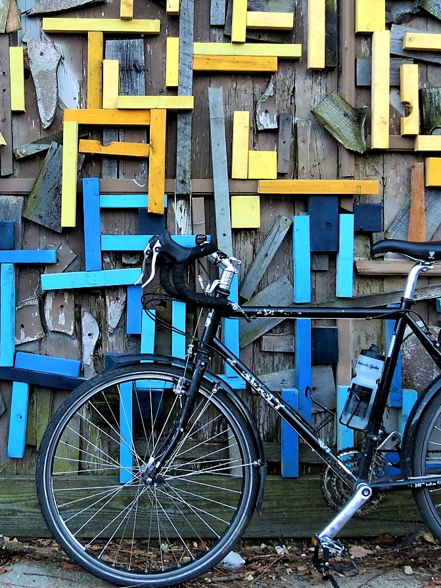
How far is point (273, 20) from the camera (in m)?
3.113
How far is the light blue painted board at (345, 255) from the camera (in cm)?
310.2
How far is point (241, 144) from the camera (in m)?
3.115
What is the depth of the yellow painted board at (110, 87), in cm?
311.1
